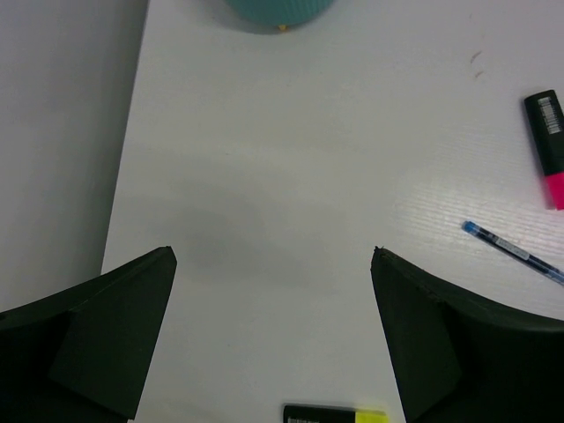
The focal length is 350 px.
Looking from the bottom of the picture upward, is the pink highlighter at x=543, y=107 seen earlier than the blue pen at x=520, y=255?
No

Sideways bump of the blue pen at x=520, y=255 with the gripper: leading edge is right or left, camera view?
Right

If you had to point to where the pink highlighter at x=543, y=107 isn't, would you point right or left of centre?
Left

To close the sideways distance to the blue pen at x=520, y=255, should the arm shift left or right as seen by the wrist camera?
Right

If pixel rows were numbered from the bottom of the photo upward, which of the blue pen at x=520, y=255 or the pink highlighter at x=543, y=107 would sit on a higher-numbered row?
The pink highlighter

